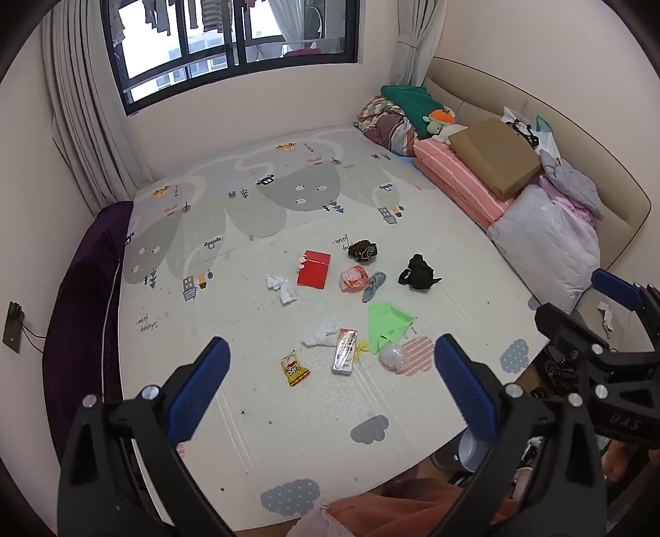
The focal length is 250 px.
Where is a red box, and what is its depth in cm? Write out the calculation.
Location: (314, 269)
Opposite edges: (310, 286), (317, 251)
Span in the image = sqrt((317 - 310)**2 + (286 - 251)**2) = 36 px
Real span ~ 12.4 cm
Depth = focal length * real span / span in the image = 250 * 12.4 / 36 = 86.1 cm
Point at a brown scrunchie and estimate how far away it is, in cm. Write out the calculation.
Location: (363, 250)
Opposite edges: (347, 251), (377, 251)
Span in the image = 377 - 347 = 30 px
Real span ~ 10.3 cm
Depth = focal length * real span / span in the image = 250 * 10.3 / 30 = 85.8 cm
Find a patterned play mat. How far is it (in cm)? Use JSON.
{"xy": [256, 421], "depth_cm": 56.6}
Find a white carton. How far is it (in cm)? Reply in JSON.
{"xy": [345, 357], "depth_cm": 67.4}
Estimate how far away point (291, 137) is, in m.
1.487
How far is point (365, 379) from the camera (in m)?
0.647
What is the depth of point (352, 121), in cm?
160.6
